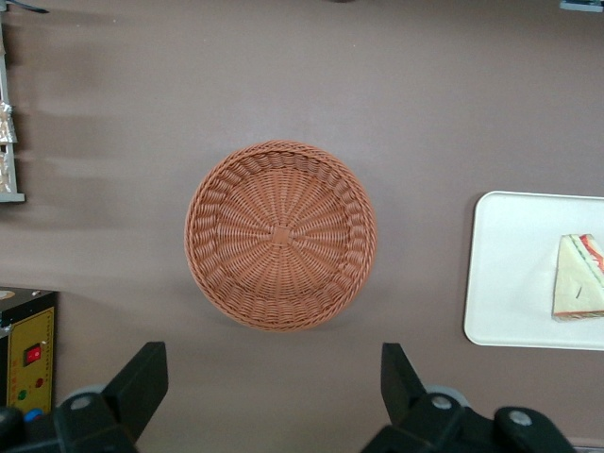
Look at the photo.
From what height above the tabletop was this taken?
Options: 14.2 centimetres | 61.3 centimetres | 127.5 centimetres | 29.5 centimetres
61.3 centimetres
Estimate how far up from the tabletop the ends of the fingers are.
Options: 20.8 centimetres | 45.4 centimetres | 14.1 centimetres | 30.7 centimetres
45.4 centimetres
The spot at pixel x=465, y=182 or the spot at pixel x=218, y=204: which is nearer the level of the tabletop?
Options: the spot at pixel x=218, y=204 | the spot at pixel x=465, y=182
the spot at pixel x=465, y=182
